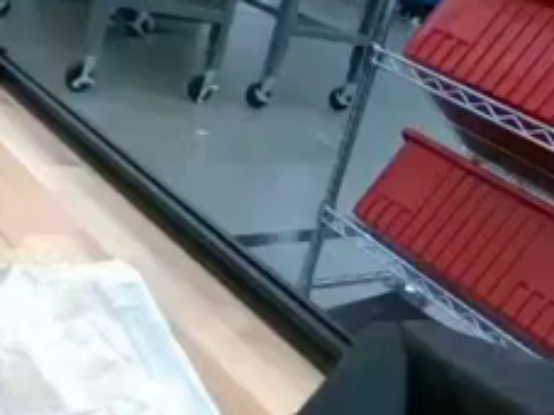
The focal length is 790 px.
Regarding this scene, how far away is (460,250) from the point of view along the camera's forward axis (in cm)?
138.9

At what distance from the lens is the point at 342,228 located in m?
1.58

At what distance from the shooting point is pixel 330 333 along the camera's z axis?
44.4cm

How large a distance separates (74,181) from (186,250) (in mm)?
114

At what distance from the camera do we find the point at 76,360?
385 mm

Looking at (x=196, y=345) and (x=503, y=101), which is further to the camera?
(x=503, y=101)

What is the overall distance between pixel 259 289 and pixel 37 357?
0.14m

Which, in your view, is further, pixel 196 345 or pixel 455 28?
pixel 455 28

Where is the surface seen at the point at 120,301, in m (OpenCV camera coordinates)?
(-0.085, 0.052, 0.442)

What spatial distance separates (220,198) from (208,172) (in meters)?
0.23

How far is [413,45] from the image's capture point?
142.8 centimetres

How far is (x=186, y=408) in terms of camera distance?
0.37 metres

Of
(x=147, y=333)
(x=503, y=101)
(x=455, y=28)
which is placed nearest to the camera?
(x=147, y=333)

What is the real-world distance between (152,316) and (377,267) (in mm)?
1371

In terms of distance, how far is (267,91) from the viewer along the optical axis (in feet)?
12.00

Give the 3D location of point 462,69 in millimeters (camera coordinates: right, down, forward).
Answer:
(318, -235, 1338)

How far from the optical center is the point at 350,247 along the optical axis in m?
1.72

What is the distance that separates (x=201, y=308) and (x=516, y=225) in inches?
39.08

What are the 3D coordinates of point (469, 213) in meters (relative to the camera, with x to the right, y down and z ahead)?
(0.347, 0.011, 1.403)

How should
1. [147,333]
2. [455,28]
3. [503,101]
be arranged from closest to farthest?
1. [147,333]
2. [503,101]
3. [455,28]

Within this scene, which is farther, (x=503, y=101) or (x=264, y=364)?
(x=503, y=101)

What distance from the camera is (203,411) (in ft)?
1.22

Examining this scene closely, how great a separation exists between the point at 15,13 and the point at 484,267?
10.664 feet
